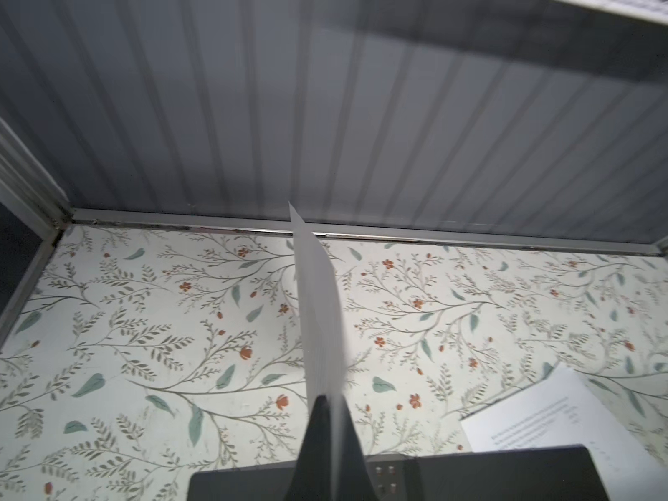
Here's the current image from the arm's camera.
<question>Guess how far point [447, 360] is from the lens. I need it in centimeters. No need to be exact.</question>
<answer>41 cm.</answer>
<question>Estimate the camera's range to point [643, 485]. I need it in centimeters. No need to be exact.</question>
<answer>36 cm.</answer>
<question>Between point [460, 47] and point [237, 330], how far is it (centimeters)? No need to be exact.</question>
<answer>41 cm.</answer>
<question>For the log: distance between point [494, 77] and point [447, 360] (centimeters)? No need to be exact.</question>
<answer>34 cm.</answer>
